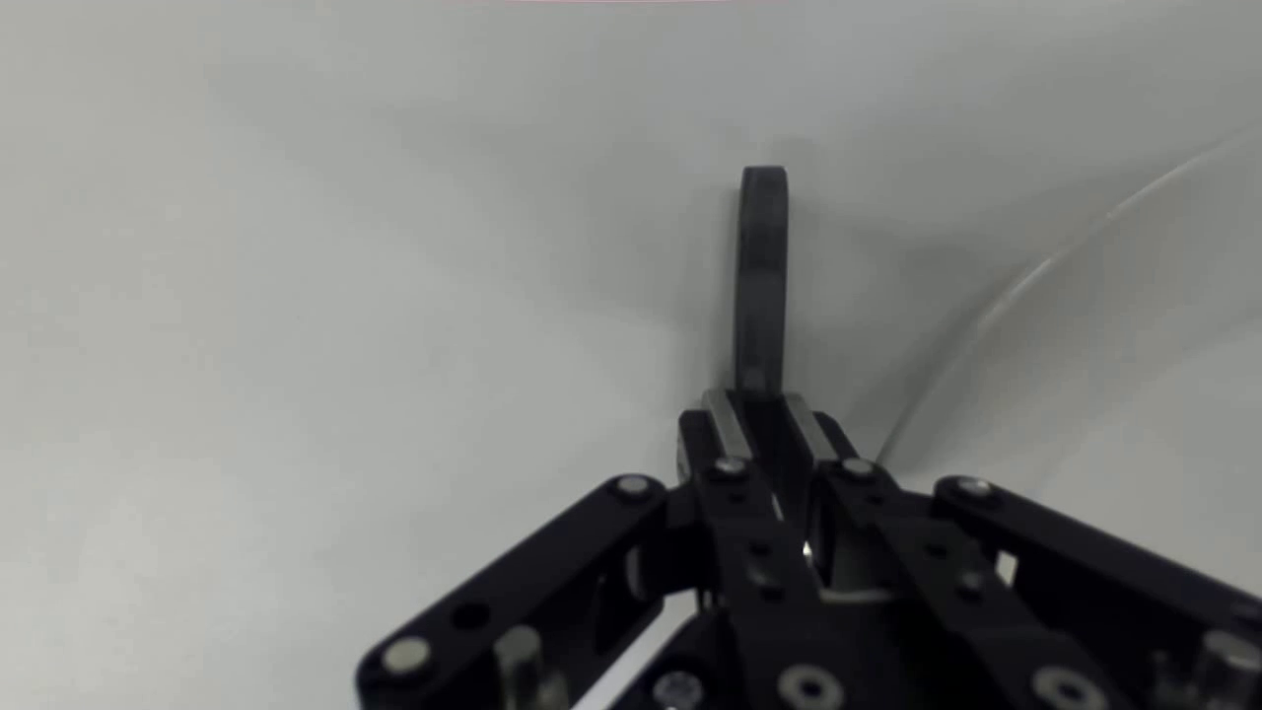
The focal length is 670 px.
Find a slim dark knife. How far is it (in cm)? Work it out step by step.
Location: (762, 266)
Opposite edges: (756, 392), (765, 166)
Size in pixels = √((765 − 756)² + (392 − 166)²) = 226 px
True size ≈ 5.3 cm
Distance from the camera = focal length × true size / size in pixels = 670 × 5.3 / 226 = 15.7 cm
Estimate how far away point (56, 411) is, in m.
0.177
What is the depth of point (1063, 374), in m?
0.158
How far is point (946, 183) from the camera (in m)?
0.157
